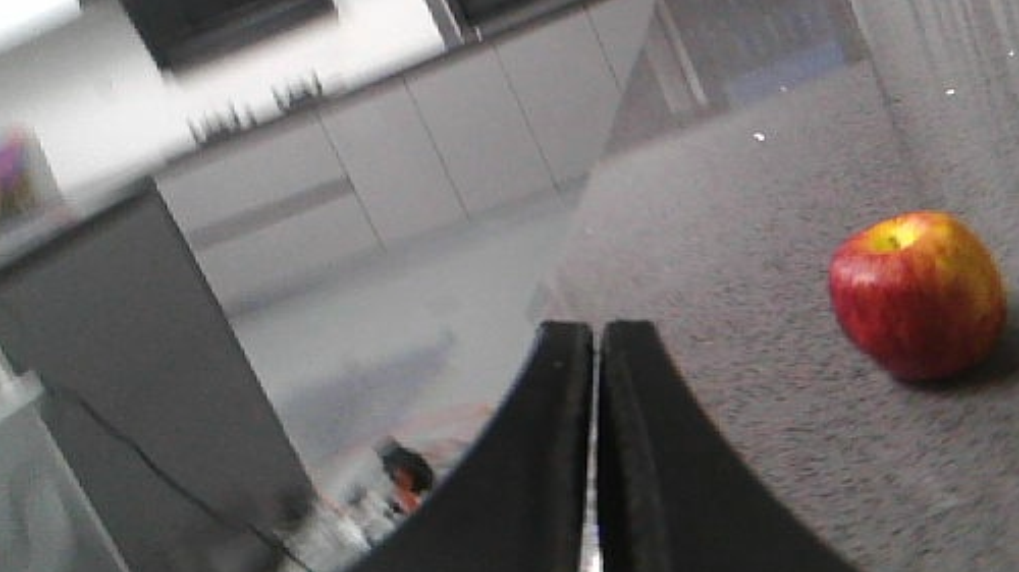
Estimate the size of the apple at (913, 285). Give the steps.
Real size ~ 7.3 cm
Edge pixels: (884, 220), (954, 374)
Apparent size = sqrt((954 - 884)**2 + (374 - 220)**2) = 169 px
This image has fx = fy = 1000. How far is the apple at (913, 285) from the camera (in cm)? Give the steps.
Depth = focal length * real size / apparent size = 1000 * 7.3 / 169 = 43.2 cm
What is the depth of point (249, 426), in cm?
232.6
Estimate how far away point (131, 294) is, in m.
2.098
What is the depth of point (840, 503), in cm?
39.1
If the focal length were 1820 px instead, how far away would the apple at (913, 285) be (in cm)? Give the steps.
Depth = focal length * real size / apparent size = 1820 * 7.3 / 169 = 78.6 cm
